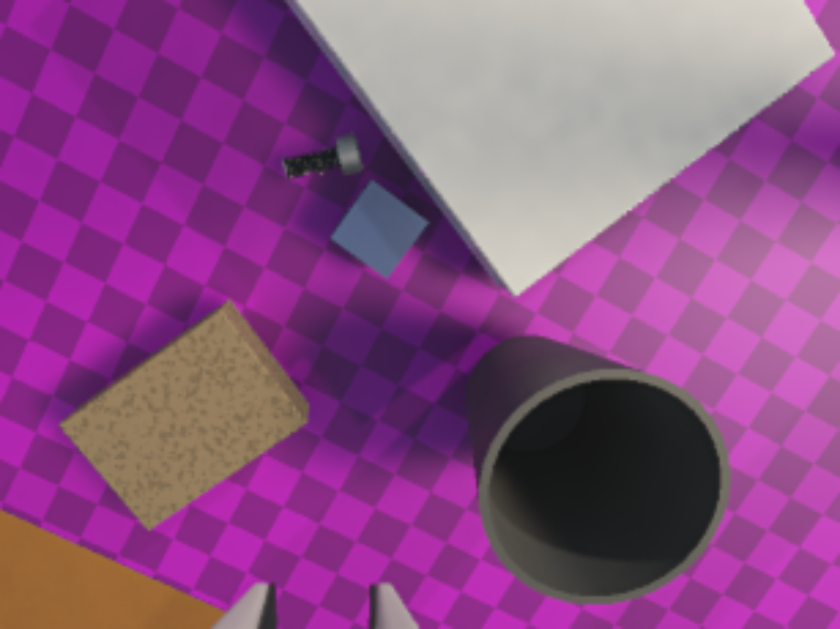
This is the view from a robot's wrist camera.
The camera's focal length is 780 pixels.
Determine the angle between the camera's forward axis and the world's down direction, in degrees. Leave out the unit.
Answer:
12
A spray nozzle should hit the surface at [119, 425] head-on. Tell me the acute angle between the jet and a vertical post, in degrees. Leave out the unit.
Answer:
0
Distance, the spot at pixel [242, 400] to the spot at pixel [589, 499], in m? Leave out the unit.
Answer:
0.143
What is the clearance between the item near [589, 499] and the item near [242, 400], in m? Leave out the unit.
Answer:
0.066
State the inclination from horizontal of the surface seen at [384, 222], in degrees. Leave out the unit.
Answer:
0
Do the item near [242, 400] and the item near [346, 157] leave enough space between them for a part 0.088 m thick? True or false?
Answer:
False.
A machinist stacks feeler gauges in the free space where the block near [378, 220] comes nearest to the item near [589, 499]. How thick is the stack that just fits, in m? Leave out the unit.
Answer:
0.055
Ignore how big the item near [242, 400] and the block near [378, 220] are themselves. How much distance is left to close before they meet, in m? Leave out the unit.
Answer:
0.052
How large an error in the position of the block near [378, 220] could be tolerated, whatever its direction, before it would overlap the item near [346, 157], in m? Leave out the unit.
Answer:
0.005
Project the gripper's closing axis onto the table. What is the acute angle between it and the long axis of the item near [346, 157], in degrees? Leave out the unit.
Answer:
12
